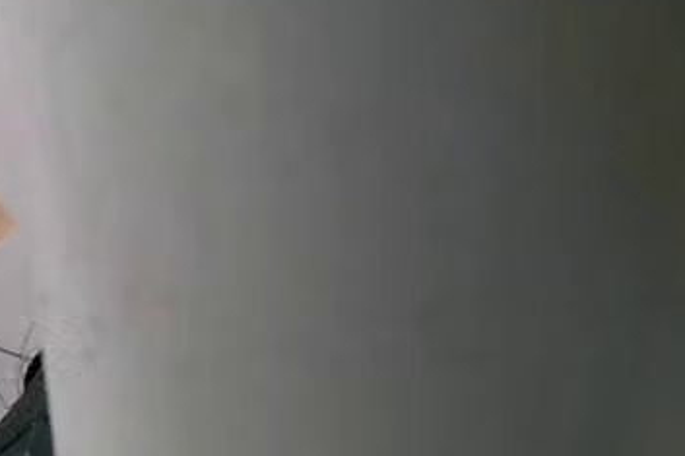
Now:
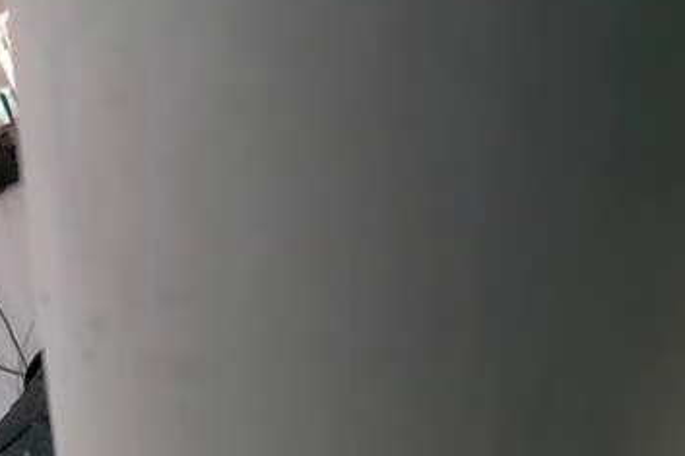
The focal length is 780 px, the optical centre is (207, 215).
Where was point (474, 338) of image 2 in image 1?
out of view
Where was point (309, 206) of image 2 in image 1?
out of view
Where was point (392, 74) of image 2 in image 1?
out of view
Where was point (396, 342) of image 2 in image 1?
out of view
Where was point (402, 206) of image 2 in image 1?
out of view
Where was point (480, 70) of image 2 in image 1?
out of view
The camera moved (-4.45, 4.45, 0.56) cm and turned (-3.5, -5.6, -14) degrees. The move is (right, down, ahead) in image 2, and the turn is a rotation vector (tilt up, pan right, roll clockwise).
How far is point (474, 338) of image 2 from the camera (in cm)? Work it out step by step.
In image 1: out of view, so can't triangulate
Depth ~ 4.8 cm
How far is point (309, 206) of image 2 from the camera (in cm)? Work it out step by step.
In image 1: out of view, so can't triangulate
Depth ~ 4.6 cm
